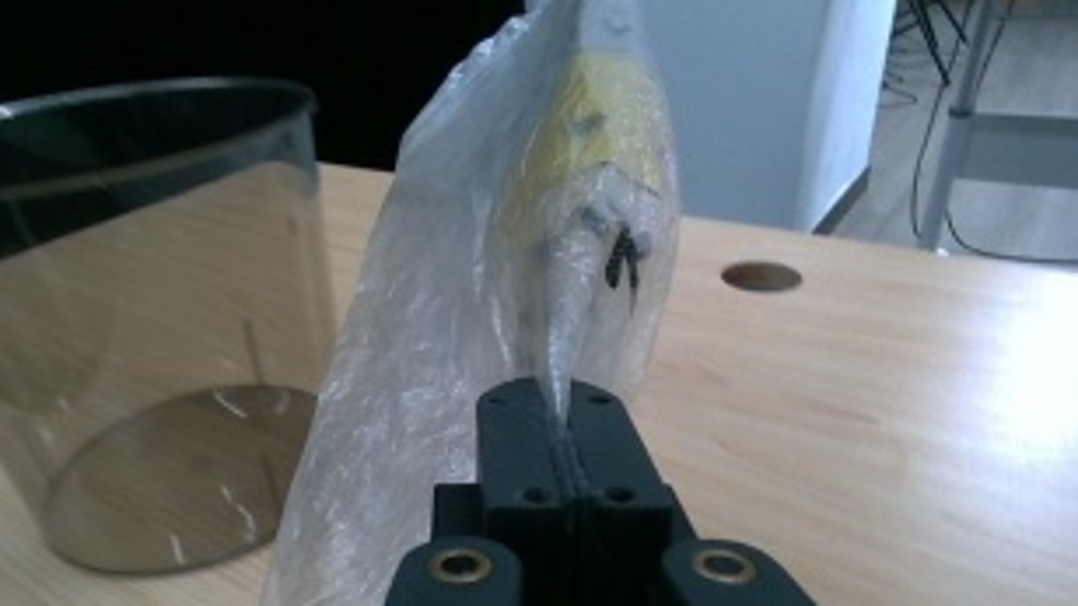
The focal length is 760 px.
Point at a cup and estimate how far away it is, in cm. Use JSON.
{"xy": [113, 310], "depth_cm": 23.8}
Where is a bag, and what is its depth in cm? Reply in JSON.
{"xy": [526, 295], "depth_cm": 13.7}
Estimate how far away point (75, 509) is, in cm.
28.7
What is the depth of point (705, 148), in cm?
181.9
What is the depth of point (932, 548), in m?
0.281
